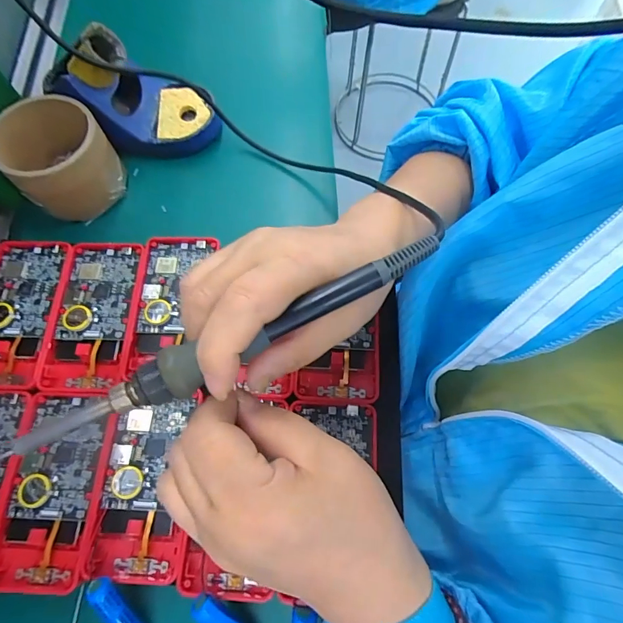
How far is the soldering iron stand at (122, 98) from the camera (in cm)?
36.3
